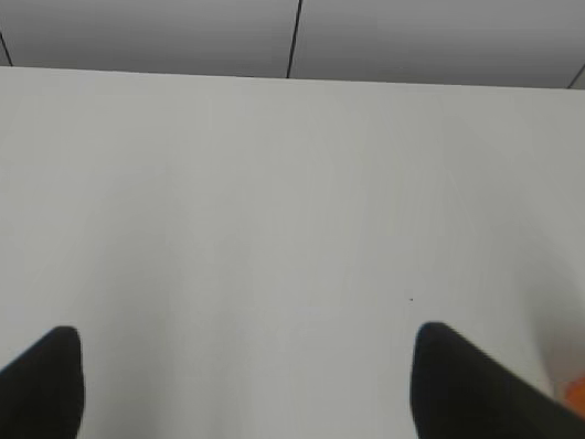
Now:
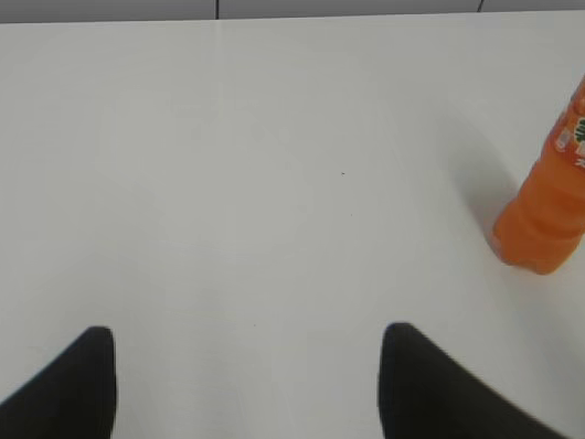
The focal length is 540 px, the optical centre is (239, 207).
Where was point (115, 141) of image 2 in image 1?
[156, 268]
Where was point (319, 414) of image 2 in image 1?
out of view
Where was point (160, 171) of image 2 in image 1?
[198, 309]
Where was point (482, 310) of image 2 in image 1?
out of view
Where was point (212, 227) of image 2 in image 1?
[246, 387]
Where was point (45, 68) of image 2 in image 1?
[92, 169]
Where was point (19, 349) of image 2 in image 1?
out of view
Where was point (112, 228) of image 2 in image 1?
[147, 382]
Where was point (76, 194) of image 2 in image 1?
[115, 336]
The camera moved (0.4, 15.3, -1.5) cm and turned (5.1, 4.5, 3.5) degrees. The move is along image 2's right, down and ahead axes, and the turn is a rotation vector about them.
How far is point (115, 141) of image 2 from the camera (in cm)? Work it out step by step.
Same point in image 1: (156, 268)
Lens distortion: small
Corrected for the turn = (156, 268) rotated by (-5.1, -4.5, -3.5) degrees = (116, 325)
Parallax in y = 325 - 141 = 184 px
Pixels from centre = 325 - 207 = 118 px
Depth = (focal length · move down - pixels from centre · move ahead) / parallax = (540 · 15.3 - 118 · (-1.5)) / 184 = (8262 - (-177)) / 184 = 8439 / 184 = 45.9 cm
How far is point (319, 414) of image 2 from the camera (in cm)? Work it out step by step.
Same point in image 1: out of view, so can't triangulate
Depth ≈ 31.1 cm
